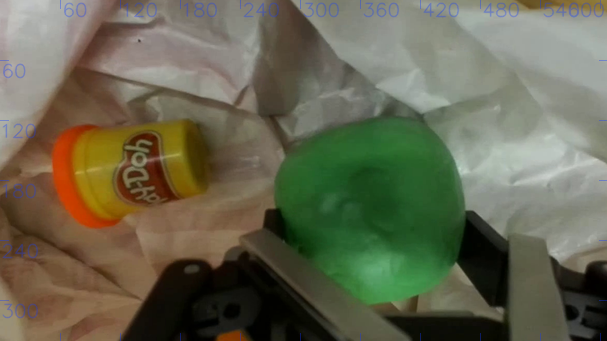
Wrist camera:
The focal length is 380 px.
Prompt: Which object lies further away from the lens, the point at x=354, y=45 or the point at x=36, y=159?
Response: point at x=36, y=159

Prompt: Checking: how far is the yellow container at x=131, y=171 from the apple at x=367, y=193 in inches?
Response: 4.2

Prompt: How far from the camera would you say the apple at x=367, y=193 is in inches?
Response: 5.2

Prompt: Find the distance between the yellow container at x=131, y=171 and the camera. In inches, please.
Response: 6.6

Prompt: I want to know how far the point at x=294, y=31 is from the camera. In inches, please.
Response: 6.5

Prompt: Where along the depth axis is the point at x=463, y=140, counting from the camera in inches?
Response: 7.2

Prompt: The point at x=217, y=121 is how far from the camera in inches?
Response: 7.7

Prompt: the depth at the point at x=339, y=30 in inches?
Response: 5.4

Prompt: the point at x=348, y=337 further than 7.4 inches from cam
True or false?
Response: false

